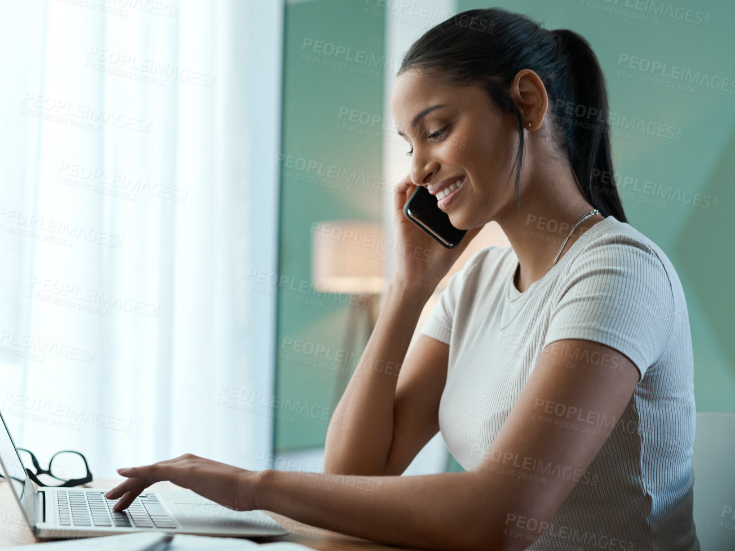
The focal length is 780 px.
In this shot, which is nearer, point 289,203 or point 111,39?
point 111,39

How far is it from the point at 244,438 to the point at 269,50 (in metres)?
1.71

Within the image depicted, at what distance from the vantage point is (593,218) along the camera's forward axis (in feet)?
4.14

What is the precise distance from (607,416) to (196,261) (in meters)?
2.21

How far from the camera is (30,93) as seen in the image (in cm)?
224

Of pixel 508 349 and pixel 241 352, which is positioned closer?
pixel 508 349

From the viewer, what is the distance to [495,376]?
121cm

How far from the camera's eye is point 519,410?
94cm

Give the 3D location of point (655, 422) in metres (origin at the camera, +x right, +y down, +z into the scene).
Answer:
(0.39, 0.20, 1.09)

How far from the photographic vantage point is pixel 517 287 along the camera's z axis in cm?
137

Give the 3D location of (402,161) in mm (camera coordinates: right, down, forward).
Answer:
(164, -544, 3768)

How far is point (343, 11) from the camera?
3.78 meters

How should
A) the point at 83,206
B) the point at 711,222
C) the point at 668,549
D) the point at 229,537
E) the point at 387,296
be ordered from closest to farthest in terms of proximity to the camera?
the point at 229,537
the point at 668,549
the point at 387,296
the point at 83,206
the point at 711,222

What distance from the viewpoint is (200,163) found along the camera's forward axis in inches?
117

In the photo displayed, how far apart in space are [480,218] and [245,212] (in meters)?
2.04

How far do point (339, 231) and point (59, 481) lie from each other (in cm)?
231

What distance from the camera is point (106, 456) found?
99.4 inches

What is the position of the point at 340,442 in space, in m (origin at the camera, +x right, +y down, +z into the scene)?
(-0.05, 0.30, 1.38)

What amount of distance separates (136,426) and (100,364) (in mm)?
294

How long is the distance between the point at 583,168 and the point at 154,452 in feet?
6.36

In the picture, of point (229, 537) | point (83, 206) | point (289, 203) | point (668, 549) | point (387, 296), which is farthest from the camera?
point (289, 203)

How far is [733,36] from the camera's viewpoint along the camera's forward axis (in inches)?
116
